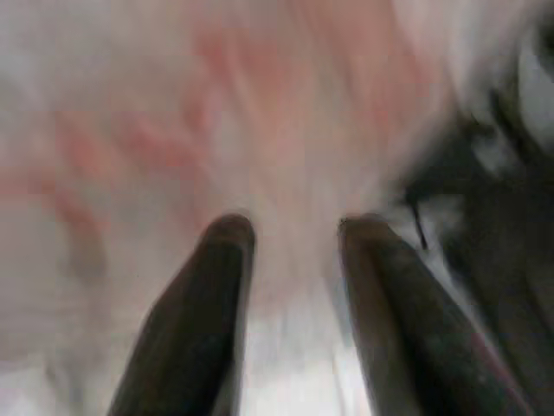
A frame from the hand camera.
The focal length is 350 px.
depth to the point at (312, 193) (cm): 29.5
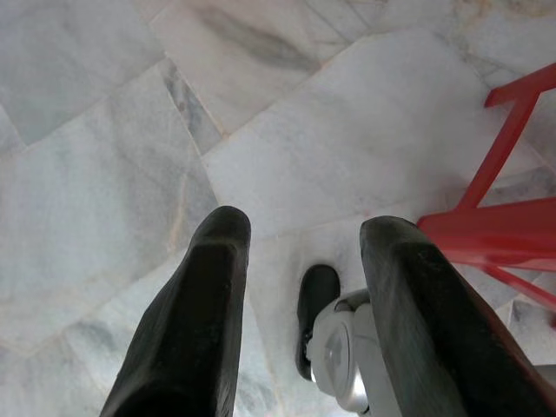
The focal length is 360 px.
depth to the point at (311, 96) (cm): 66.6
